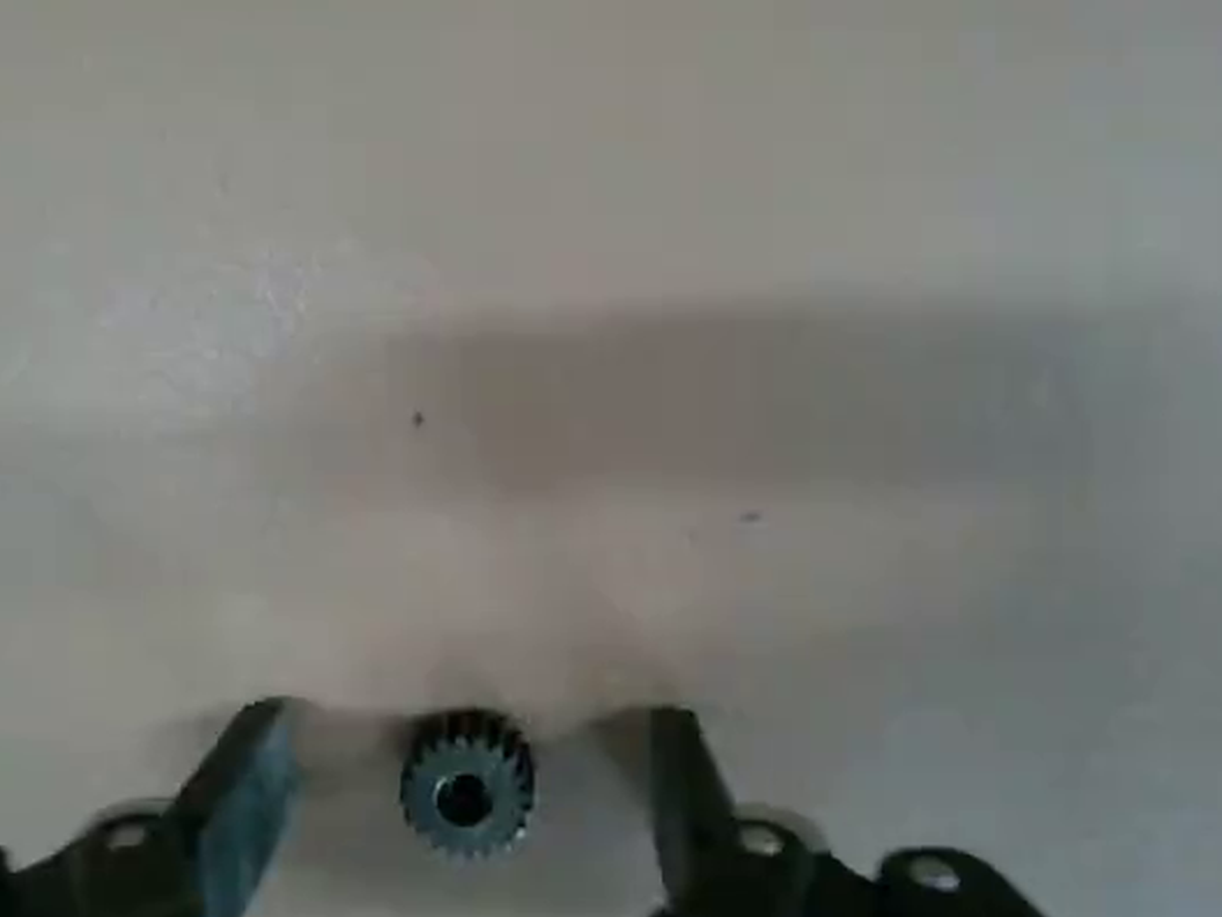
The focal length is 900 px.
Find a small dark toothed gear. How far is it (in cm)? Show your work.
Location: (470, 763)
Endpoints: (467, 709), (467, 857)
Size in pixels = 857 - 709 = 148 px
Real size ≈ 2.3 cm
Depth = focal length × real size / size in pixels = 900 × 2.3 / 148 = 14.0 cm
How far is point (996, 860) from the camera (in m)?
0.153
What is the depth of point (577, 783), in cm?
15.4
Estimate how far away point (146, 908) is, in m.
0.085
